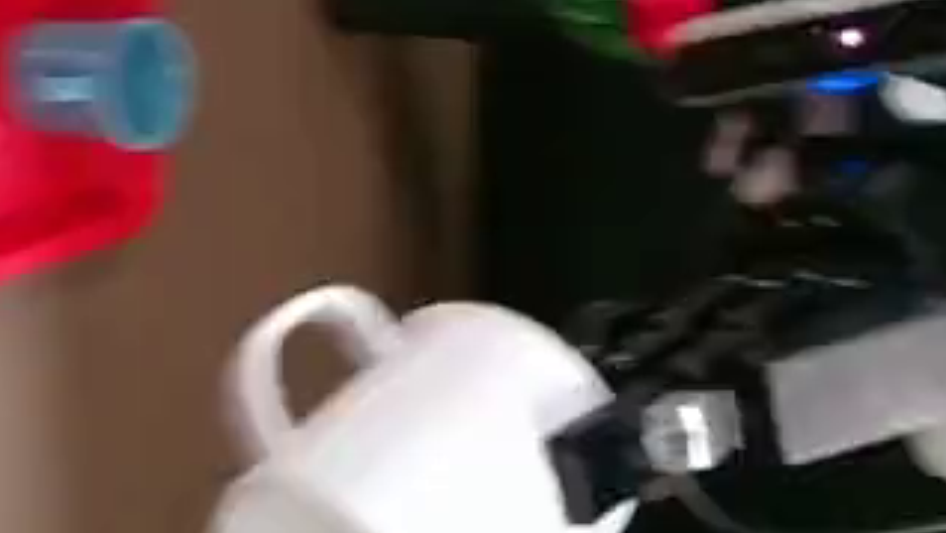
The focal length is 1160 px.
Q: The blue cup — how wide is it in reality?
A: 6.5 centimeters.
Q: What's the camera's distance to the blue cup?
A: 65.8 centimeters.
